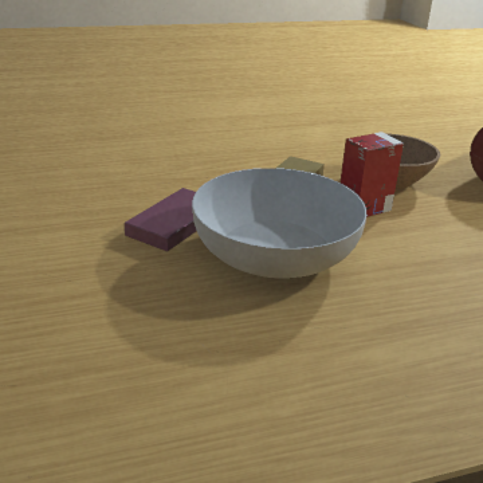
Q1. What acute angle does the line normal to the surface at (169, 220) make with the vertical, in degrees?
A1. 0

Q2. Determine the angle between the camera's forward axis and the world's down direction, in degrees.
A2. 59

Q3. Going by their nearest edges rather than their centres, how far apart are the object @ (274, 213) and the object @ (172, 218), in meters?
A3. 0.013

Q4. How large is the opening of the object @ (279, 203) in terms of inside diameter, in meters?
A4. 0.129

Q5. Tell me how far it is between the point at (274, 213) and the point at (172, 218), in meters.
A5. 0.087

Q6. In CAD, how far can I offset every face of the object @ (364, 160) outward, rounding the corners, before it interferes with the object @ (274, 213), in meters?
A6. 0.030

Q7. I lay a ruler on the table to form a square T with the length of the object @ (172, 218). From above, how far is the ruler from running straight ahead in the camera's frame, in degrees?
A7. 58

